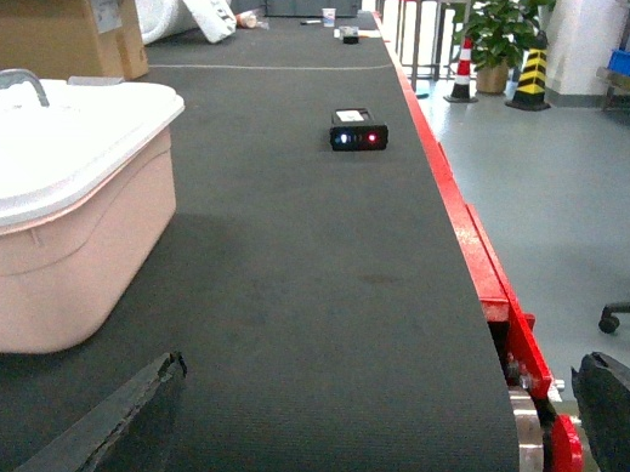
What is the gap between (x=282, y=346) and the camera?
0.42 m

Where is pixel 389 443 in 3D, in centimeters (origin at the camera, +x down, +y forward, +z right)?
(15.3, 34.8, 5.4)

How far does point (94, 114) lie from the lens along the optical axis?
470 millimetres

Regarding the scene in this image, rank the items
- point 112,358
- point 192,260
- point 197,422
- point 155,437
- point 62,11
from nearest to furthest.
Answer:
point 155,437 < point 197,422 < point 112,358 < point 192,260 < point 62,11

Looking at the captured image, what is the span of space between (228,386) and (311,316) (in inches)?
4.16

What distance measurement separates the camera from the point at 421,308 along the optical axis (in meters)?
0.46

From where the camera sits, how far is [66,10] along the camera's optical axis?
1.18 metres

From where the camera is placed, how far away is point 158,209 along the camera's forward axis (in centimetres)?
54.2

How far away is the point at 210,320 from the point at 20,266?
16.2cm

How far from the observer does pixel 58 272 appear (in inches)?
14.18

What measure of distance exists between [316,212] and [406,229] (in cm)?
12.2

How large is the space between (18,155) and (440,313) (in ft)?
1.23

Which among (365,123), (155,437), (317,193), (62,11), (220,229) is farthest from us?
(62,11)

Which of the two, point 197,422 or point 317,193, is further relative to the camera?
point 317,193

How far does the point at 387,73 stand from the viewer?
1469 millimetres

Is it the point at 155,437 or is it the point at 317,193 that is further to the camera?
the point at 317,193

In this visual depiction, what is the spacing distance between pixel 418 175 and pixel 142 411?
0.72 metres

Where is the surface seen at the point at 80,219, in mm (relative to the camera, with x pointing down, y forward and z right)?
(-12, 367, -174)

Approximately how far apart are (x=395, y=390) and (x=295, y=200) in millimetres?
363

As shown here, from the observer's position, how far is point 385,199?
684 mm

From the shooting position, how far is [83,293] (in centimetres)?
38.8

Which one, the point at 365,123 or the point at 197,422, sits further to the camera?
the point at 365,123

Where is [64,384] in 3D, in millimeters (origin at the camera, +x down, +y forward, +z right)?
(117, 384, -197)
